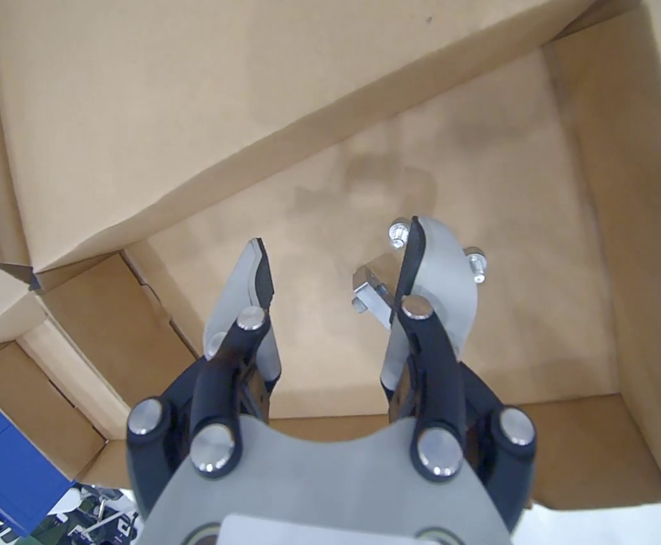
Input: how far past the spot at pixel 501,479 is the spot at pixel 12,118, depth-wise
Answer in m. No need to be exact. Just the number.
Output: 0.09
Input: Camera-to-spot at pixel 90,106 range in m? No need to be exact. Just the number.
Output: 0.13
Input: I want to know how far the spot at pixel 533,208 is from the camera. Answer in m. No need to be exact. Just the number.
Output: 0.15
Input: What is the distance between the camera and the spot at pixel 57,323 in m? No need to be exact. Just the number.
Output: 0.20
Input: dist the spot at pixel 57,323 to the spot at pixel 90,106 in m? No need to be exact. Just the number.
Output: 0.15
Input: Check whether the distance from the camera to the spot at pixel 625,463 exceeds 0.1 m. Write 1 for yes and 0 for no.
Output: 1
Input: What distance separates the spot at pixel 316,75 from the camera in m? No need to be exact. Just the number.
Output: 0.09
